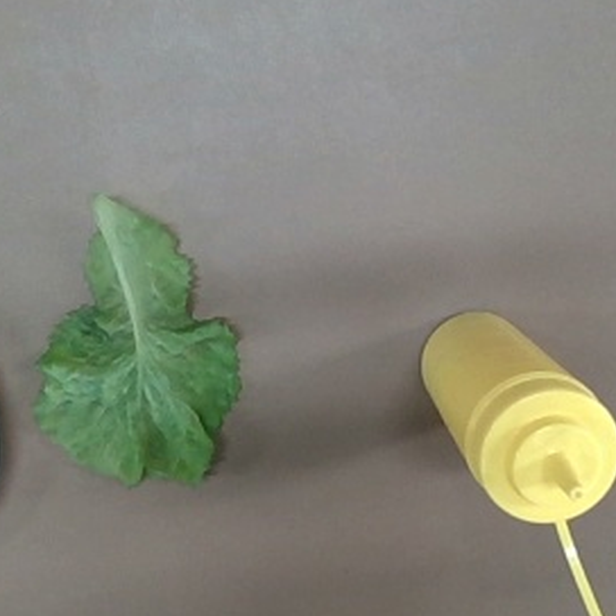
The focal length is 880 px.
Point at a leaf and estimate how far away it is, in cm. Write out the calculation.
Pixel: (141, 379)
Edge pixels: (107, 475), (181, 253)
Size in pixels = sqrt((181 - 107)**2 + (475 - 253)**2) = 234 px
True size ~ 14.3 cm
Depth = focal length * true size / size in pixels = 880 * 14.3 / 234 = 53.8 cm
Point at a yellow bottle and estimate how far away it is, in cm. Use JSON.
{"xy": [537, 440], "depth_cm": 36.0}
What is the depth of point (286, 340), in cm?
52.1
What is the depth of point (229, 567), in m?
0.565
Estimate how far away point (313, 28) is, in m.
0.468
